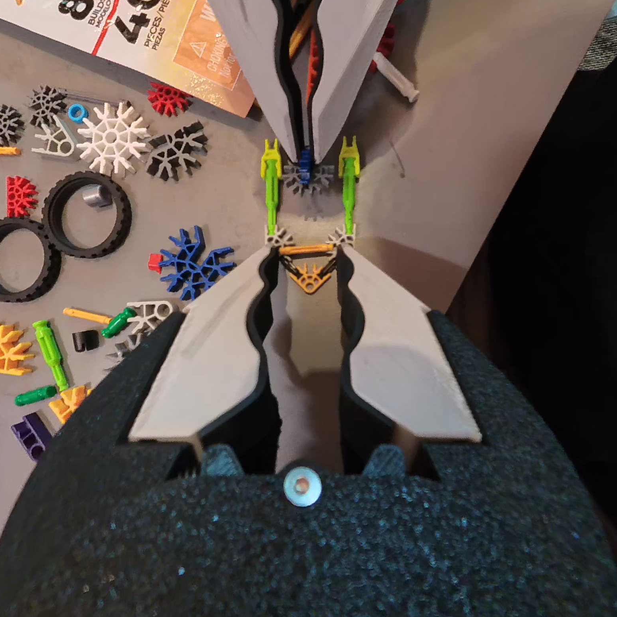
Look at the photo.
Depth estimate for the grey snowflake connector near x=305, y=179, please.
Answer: ~13.1cm.
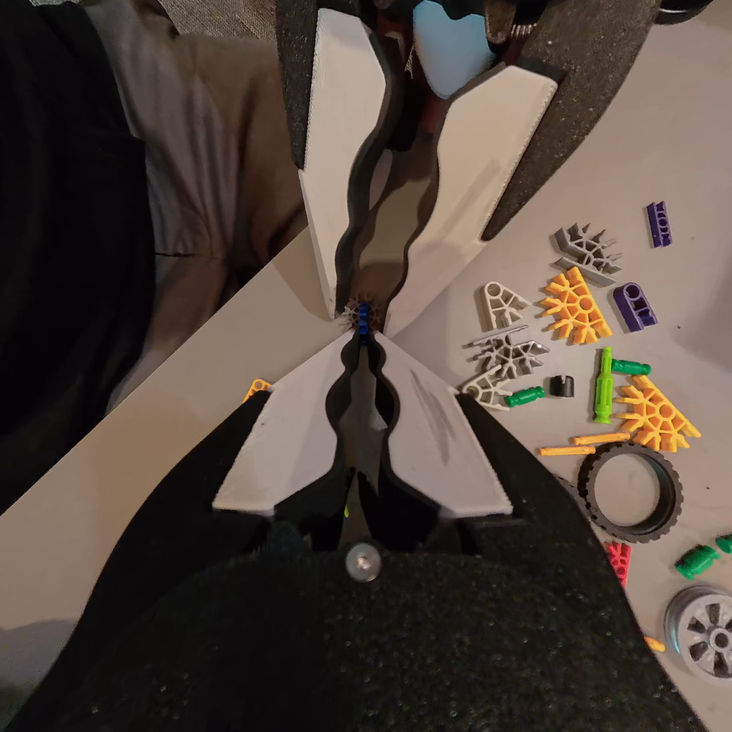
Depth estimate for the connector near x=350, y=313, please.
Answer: ~15.7cm.
